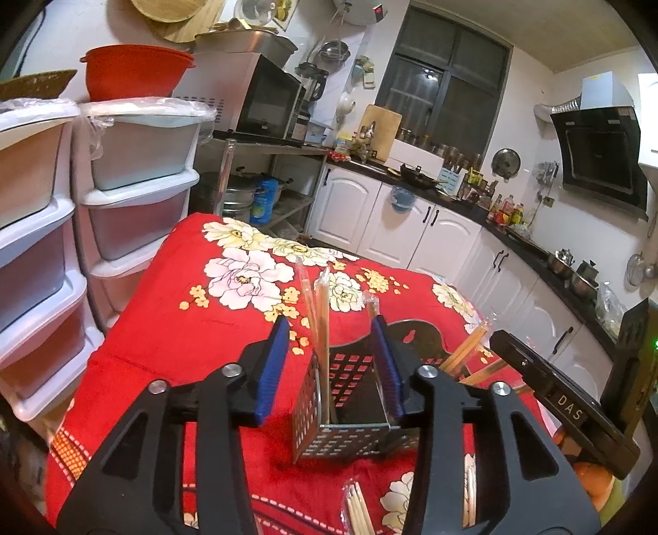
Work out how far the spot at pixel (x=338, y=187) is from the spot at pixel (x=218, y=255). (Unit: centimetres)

143

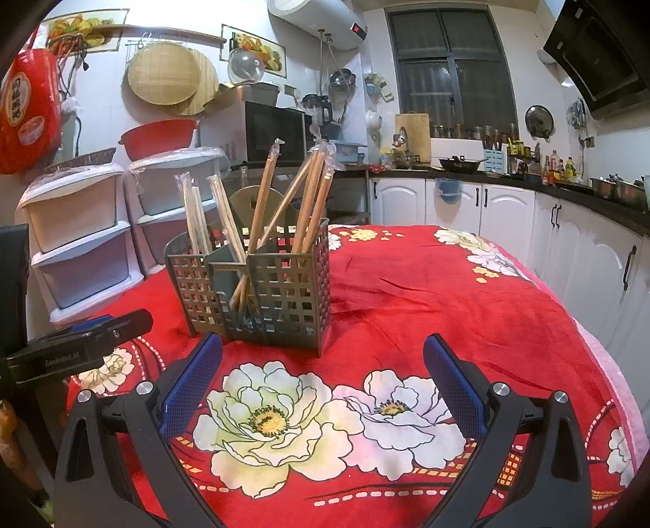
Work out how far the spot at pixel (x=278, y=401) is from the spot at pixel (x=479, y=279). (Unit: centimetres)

33

